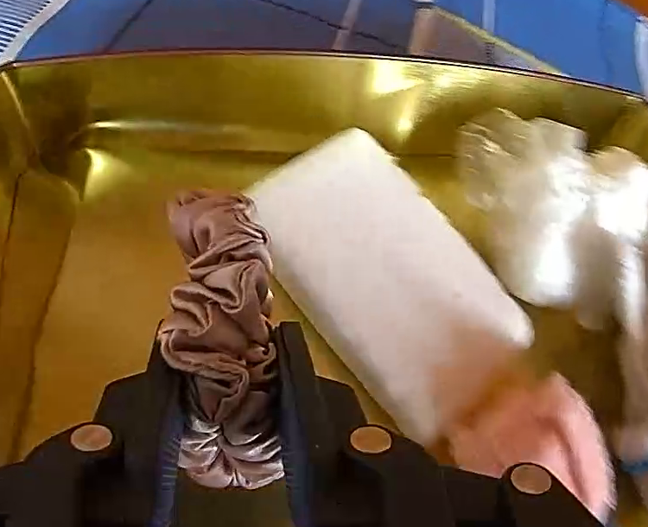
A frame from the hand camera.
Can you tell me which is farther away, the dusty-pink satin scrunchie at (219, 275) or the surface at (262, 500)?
The surface at (262, 500) is the more distant one.

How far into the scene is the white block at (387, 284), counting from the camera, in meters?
The depth is 0.163m.

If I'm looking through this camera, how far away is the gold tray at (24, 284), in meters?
It's roughly 0.153m from the lens.

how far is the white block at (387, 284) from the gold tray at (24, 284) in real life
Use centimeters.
It comes to 11.6cm.

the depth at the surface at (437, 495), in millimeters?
The depth is 72mm.

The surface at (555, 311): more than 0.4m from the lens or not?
nope

